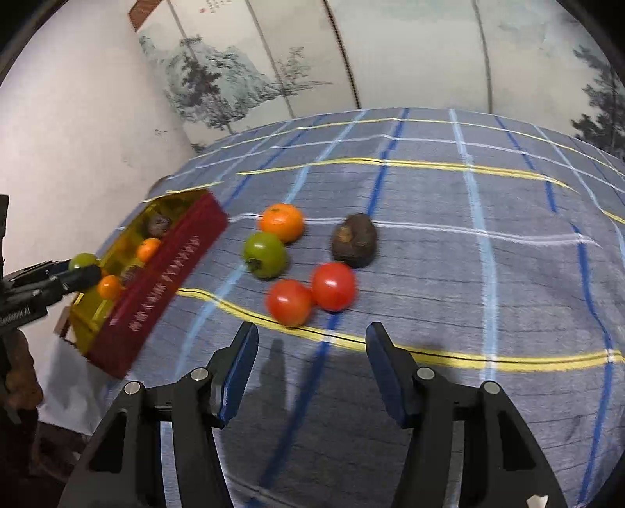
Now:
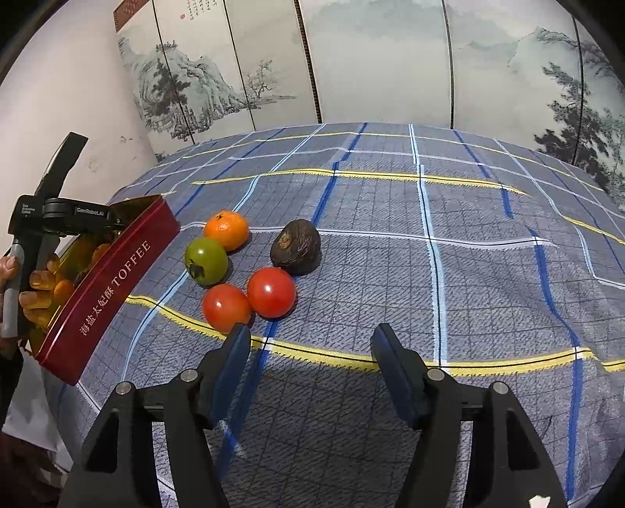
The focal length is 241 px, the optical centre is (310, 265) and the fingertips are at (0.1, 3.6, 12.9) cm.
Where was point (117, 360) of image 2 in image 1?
[172, 353]
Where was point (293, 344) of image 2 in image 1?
[355, 336]
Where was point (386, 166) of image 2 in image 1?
[433, 155]
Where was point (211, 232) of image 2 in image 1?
[267, 225]
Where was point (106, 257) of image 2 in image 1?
[158, 252]
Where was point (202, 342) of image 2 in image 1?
[265, 336]
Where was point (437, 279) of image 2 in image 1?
[487, 275]
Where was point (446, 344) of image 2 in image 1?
[496, 339]
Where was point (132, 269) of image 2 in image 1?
[184, 264]
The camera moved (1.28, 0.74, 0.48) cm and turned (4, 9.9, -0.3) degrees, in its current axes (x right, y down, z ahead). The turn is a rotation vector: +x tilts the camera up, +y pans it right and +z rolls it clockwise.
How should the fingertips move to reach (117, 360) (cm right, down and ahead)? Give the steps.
Same point in image 1: (172, 353)
Lens distortion: too large to triangulate
Depth ≈ 13.7 cm
Right of the camera ≈ -15.8 cm
Down from the camera ≈ 7.8 cm
Offset = (right, down, depth) − fingertips = (-15.8, 7.8, 13.7) − (0.1, 3.6, 12.9) = (-15.9, 4.2, 0.8) cm
Between the fingers? no
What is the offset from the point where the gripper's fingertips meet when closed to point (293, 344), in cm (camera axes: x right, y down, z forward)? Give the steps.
Same point in image 1: (355, 336)
Lens distortion: too large to triangulate
Depth ≈ 13.6 cm
Right of the camera ≈ -1.0 cm
Down from the camera ≈ 4.7 cm
Offset = (right, down, depth) − fingertips = (-1.0, 4.7, 13.6) − (0.1, 3.6, 12.9) = (-1.1, 1.1, 0.7) cm
Between the fingers? maybe
